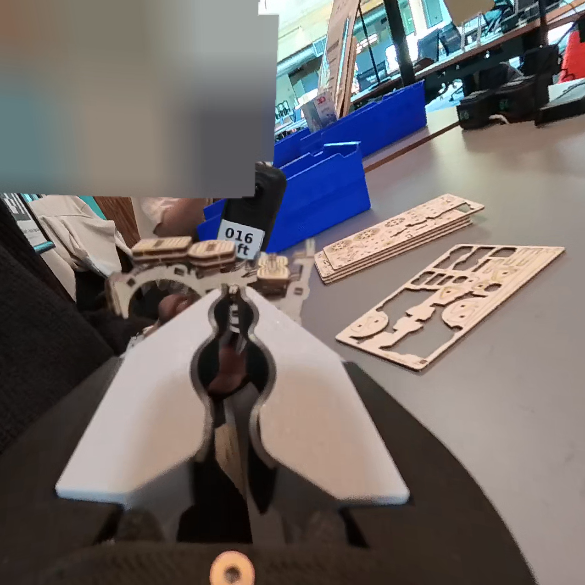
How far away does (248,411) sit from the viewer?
29.3 cm

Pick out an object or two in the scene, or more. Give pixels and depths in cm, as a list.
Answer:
- blue bin (328, 190): 61.3 cm
- wooden model (175, 281): 14.8 cm
- counter (580, 429): 19.4 cm

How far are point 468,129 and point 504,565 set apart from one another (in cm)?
91.7

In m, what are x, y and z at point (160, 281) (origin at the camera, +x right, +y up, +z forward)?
(-0.056, 0.004, 0.148)

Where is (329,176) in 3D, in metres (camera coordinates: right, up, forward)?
(0.049, 0.174, 0.603)

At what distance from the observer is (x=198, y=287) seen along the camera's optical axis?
0.15 metres

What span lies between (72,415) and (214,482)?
0.640 feet

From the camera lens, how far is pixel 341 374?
9.2 centimetres

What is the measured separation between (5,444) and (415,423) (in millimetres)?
188

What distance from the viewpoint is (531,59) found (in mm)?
746

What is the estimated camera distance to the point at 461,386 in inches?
9.51

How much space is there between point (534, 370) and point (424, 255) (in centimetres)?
20.1

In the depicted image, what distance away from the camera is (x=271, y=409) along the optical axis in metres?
0.08

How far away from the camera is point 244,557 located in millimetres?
49

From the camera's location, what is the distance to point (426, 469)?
7.1 cm
